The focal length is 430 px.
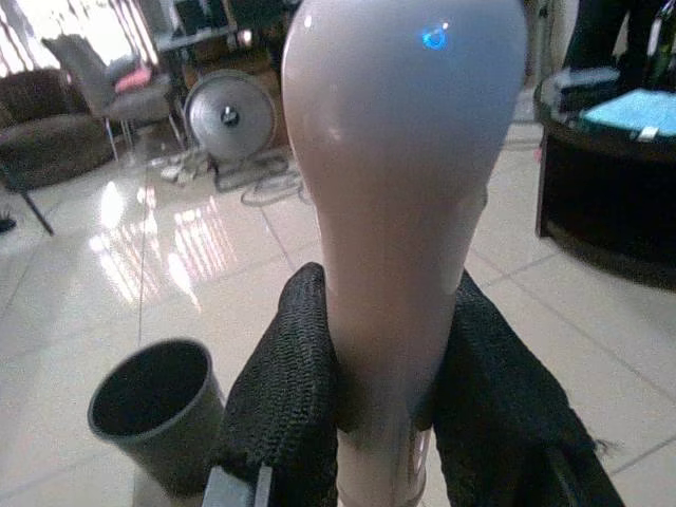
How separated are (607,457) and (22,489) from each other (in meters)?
1.241

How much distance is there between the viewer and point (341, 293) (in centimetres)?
6.1

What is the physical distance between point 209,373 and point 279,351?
0.842 meters

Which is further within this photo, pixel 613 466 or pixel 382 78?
pixel 613 466

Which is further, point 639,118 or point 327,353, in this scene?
point 639,118

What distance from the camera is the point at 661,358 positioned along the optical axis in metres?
0.946

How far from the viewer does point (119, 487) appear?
93.8cm

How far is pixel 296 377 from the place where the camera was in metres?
0.059

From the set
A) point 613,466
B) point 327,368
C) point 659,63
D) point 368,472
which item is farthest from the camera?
point 659,63

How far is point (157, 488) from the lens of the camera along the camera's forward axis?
3.017 feet

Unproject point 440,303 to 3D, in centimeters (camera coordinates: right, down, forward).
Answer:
(1.4, 0.7, 6.1)

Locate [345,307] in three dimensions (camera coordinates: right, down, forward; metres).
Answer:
(0.001, 0.008, 0.061)

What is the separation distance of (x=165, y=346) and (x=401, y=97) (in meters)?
0.969

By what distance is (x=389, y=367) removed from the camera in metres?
0.064

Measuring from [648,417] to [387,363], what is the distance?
1048 millimetres

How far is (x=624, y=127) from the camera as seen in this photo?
965mm

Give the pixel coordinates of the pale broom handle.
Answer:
(401,201)

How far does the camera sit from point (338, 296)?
6.2cm
